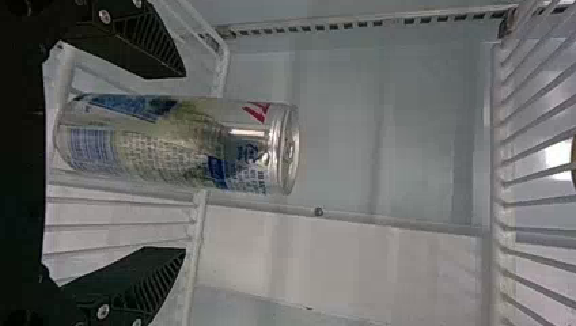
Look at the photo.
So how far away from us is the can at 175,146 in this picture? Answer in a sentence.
The z-distance from the camera to the can at 175,146 is 15.1 centimeters.
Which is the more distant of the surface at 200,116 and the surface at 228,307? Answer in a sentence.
Between the surface at 200,116 and the surface at 228,307, the one lying at greater depth is the surface at 228,307.
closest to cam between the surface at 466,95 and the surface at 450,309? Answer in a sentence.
Comparing the surface at 466,95 and the surface at 450,309, the smaller distance from the camera belongs to the surface at 450,309.
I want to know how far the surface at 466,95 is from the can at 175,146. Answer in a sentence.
The can at 175,146 lies at a distance from the surface at 466,95 of about 26.9 centimeters.
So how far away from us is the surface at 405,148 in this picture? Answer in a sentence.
The surface at 405,148 is at a depth of 29.3 centimeters.
